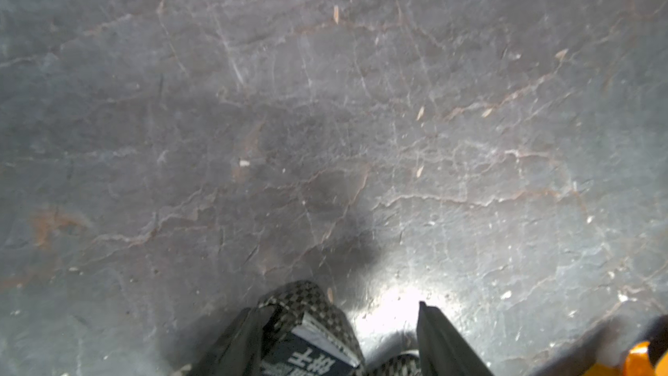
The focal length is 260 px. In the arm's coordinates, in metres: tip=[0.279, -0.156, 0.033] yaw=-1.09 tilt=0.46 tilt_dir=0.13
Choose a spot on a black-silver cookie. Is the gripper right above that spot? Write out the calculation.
Black-silver cookie: pixel (304, 361)
Where the gripper would land: (330, 311)
Error right in the image ~ -0.011 m
Error up in the image ~ -0.012 m
Image right, in the arm's axes = (cos(yaw), sin(yaw)) = (cos(-1.09), sin(-1.09)) = (0.462, -0.887)
Image up, in the arm's axes = (-sin(yaw), cos(yaw)) = (0.887, 0.462)
Move = error right * image right + error up * image up = -0.011 * (0.462, -0.887) + (-0.012) * (0.887, 0.462) = (-0.016, 0.004) m
New position = tip + move = (0.279, -0.156) + (-0.016, 0.004) = (0.263, -0.152) m
Length of the move = sqrt((-0.016)**2 + 0.004**2) = 0.016 m
Lined up (within 0.02 m)? 0.016 < 0.02, so yes
